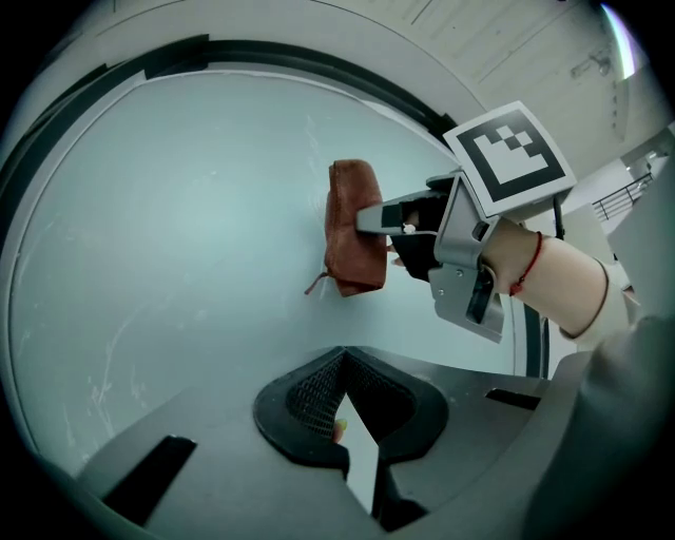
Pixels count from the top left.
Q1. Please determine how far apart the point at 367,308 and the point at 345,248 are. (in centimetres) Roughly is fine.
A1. 9 cm

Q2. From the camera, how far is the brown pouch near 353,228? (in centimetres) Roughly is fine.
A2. 18 cm

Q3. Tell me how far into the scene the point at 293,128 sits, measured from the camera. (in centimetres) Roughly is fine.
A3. 25 cm

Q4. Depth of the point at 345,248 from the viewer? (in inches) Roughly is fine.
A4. 7 in

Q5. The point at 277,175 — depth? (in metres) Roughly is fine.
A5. 0.21 m

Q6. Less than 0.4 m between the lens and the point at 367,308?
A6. yes

